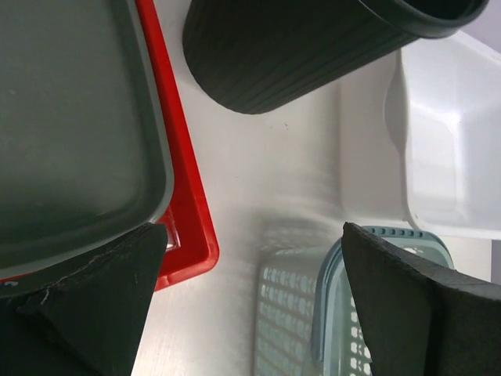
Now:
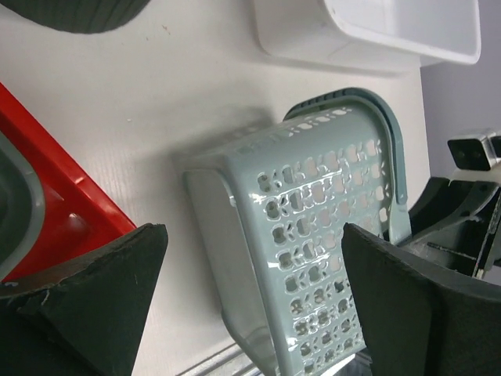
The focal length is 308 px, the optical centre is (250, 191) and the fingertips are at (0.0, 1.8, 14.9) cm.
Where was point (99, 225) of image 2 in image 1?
[189, 245]
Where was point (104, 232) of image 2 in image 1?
[190, 251]
